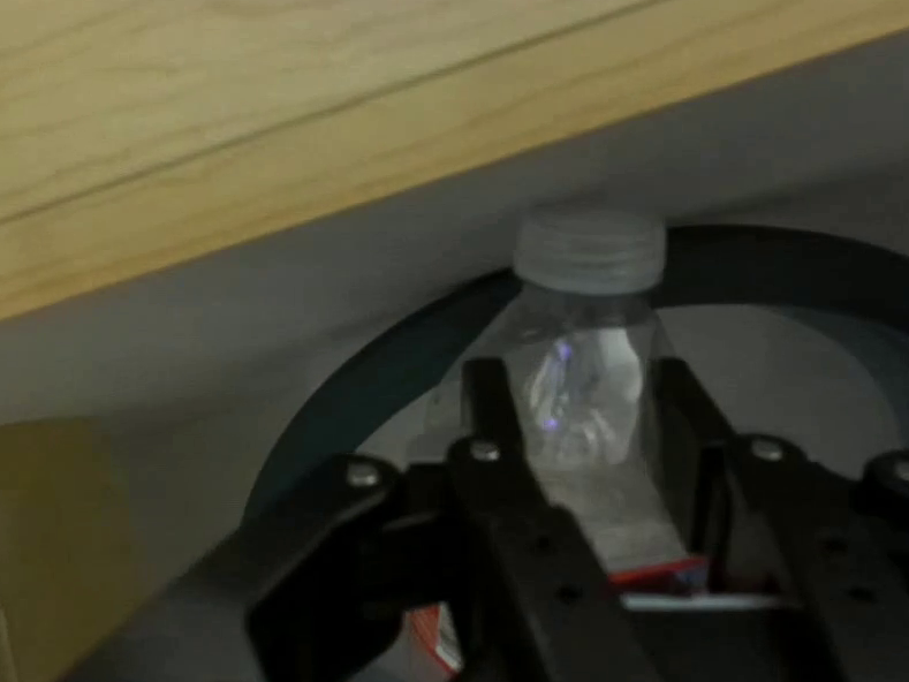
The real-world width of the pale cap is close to 18 millimetres.
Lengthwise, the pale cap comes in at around 30 millimetres.
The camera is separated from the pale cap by 166 millimetres.
